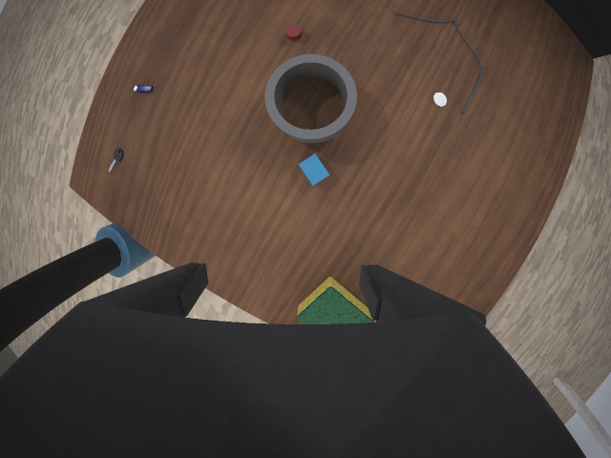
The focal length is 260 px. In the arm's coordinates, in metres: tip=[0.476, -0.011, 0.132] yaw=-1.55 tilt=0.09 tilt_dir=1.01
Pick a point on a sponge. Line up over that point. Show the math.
Sponge: at (332, 306)
Spot straight below the gripper: (307, 206)
Offset right in the picture: about 0.035 m
Offset up in the picture: about -0.121 m
Picture right, in the arm's axes = (cos(yaw), sin(yaw)) = (cos(-1.55), sin(-1.55)) = (0.021, -1.000)
Picture up, in the arm's axes = (-sin(yaw), cos(yaw)) = (1.000, 0.021)
Move = offset right * picture right + offset up * picture up = 0.035 * (0.021, -1.000) + (-0.121) * (1.000, 0.021) = (-0.120, -0.038) m
Goal = tip + move = (0.476, -0.011) + (-0.120, -0.038) = (0.356, -0.049) m
Distance to move = sqrt((-0.120)^2 + (-0.038)^2) = 0.126 m
Lined up already (within 0.02 m)? 0.126 >= 0.02, so no
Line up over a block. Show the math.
Block: at (313, 169)
Spot straight below the gripper: (307, 206)
Offset right in the picture: about 0.008 m
Offset up in the picture: about 0.046 m
Picture right, in the arm's axes = (cos(yaw), sin(yaw)) = (cos(-1.55), sin(-1.55)) = (0.021, -1.000)
Picture up, in the arm's axes = (-sin(yaw), cos(yaw)) = (1.000, 0.021)
Move = offset right * picture right + offset up * picture up = 0.008 * (0.021, -1.000) + 0.046 * (1.000, 0.021) = (0.046, -0.007) m
Goal = tip + move = (0.476, -0.011) + (0.046, -0.007) = (0.522, -0.018) m
Distance to move = sqrt(0.046^2 + (-0.007)^2) = 0.047 m
Lined up already (within 0.02 m)? 0.047 >= 0.02, so no
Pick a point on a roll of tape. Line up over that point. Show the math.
Roll of tape: at (304, 71)
Spot straight below the gripper: (307, 206)
Offset right in the picture: about -0.003 m
Offset up in the picture: about 0.163 m
Picture right, in the arm's axes = (cos(yaw), sin(yaw)) = (cos(-1.55), sin(-1.55)) = (0.021, -1.000)
Picture up, in the arm's axes = (-sin(yaw), cos(yaw)) = (1.000, 0.021)
Move = offset right * picture right + offset up * picture up = -0.003 * (0.021, -1.000) + 0.163 * (1.000, 0.021) = (0.163, 0.006) m
Goal = tip + move = (0.476, -0.011) + (0.163, 0.006) = (0.639, -0.005) m
Distance to move = sqrt(0.163^2 + 0.006^2) = 0.163 m
Lined up already (within 0.02 m)? 0.163 >= 0.02, so no
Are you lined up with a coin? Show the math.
Coin: at (439, 99)
Spot straight below the gripper: (307, 206)
Offset right in the picture: about 0.170 m
Offset up in the picture: about 0.146 m
Picture right, in the arm's axes = (cos(yaw), sin(yaw)) = (cos(-1.55), sin(-1.55)) = (0.021, -1.000)
Picture up, in the arm's axes = (-sin(yaw), cos(yaw)) = (1.000, 0.021)
Move = offset right * picture right + offset up * picture up = 0.170 * (0.021, -1.000) + 0.146 * (1.000, 0.021) = (0.150, -0.167) m
Goal = tip + move = (0.476, -0.011) + (0.150, -0.167) = (0.626, -0.178) m
Distance to move = sqrt(0.150^2 + (-0.167)^2) = 0.224 m
Lined up (within 0.02 m)? 0.224 >= 0.02, so no
